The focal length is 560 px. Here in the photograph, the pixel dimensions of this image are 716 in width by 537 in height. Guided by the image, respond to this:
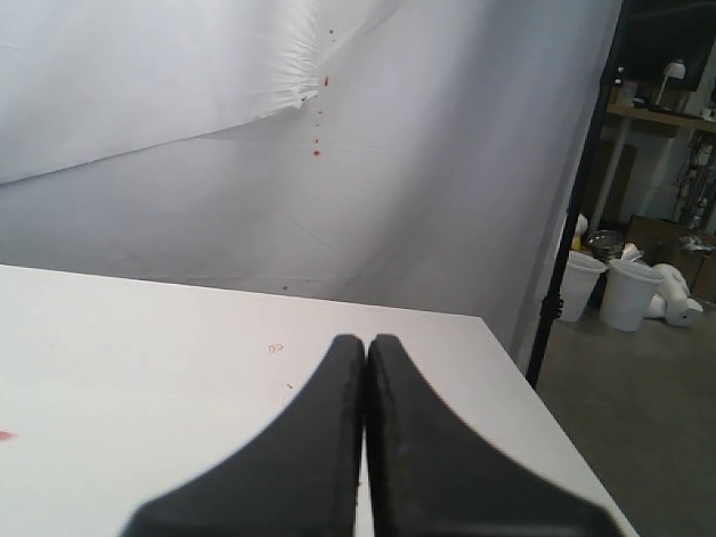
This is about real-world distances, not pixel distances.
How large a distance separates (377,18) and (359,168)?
25.1cm

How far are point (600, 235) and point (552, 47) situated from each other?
281.0 cm

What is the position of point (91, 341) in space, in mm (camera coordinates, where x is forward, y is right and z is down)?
(553, -258, 71)

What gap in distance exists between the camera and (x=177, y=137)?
0.93m

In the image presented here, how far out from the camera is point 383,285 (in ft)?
3.61

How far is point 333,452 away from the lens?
7.2cm

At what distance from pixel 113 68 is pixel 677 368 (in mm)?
2791

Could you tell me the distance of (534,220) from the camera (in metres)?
1.08

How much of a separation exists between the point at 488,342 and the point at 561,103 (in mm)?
526

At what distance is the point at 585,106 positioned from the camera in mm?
1011

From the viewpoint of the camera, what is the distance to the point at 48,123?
89.1 cm

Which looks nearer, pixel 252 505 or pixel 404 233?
pixel 252 505

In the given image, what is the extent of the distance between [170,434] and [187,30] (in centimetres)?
66.2

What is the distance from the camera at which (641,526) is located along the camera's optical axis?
1.64 meters

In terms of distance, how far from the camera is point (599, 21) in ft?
3.16

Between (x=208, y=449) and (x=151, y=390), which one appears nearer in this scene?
(x=208, y=449)

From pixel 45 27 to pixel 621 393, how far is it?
7.801ft

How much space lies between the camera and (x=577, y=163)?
1.05 m

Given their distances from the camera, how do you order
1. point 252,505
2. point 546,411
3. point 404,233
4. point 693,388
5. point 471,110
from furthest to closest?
1. point 693,388
2. point 404,233
3. point 471,110
4. point 546,411
5. point 252,505

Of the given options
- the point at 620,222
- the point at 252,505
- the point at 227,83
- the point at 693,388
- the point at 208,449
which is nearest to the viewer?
the point at 252,505

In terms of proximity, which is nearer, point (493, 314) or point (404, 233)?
point (404, 233)

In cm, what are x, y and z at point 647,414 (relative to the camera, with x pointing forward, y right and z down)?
(226.0, 114.1, 57.5)

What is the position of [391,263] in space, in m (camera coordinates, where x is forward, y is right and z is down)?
(1.085, 0.065, -0.009)
